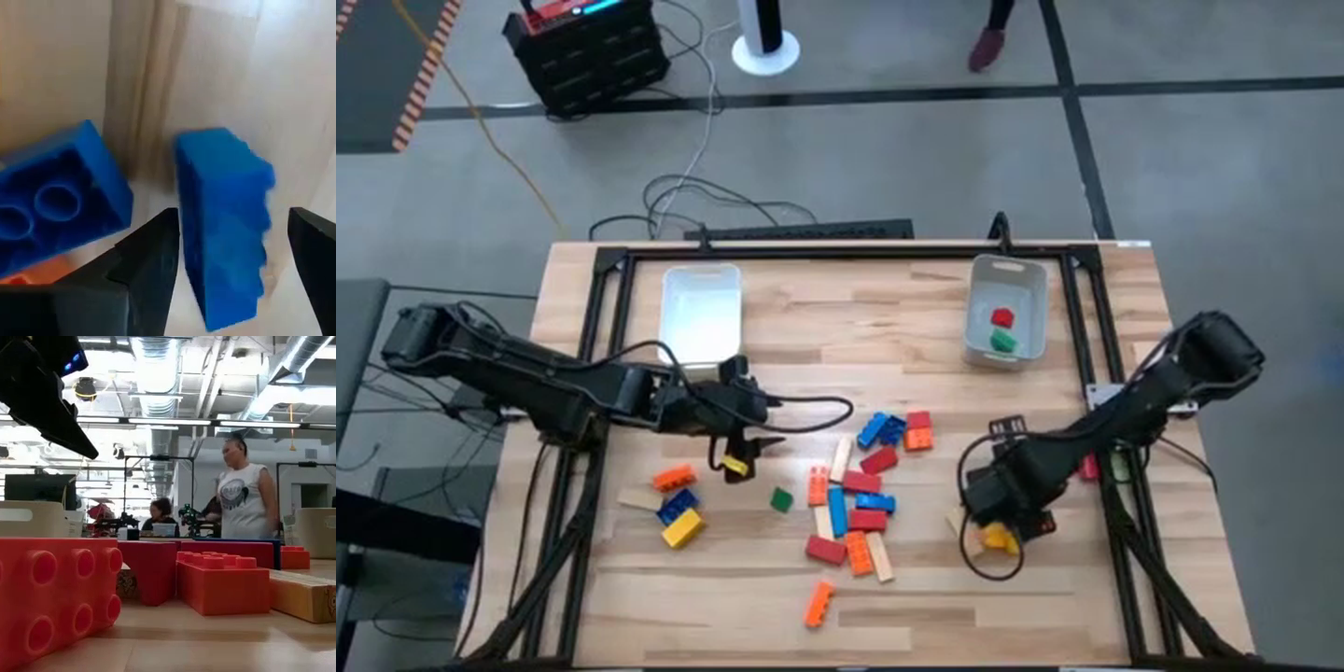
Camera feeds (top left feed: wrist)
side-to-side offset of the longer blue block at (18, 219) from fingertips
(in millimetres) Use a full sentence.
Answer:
The arm's lateral step to align the jaws with the longer blue block at (18, 219) is 64 millimetres left.
